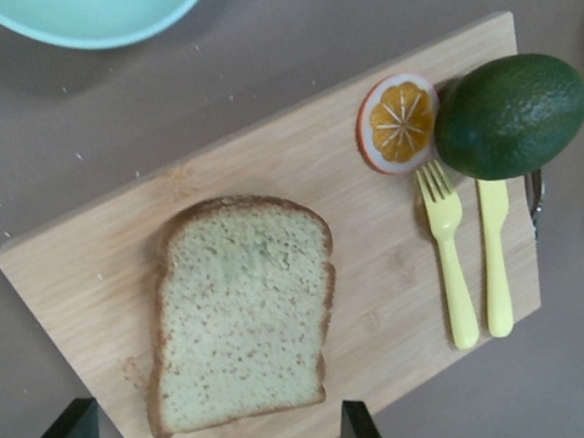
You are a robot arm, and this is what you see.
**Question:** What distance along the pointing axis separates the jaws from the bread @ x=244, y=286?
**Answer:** 0.11 m.

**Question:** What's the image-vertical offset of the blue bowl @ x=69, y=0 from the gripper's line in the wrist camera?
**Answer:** Up by 0.16 m.

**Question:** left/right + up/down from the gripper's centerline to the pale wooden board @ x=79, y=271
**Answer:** Left by 0.08 m, then up by 0.04 m.

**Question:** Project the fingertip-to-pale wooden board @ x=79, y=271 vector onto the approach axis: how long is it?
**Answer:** 0.09 m.

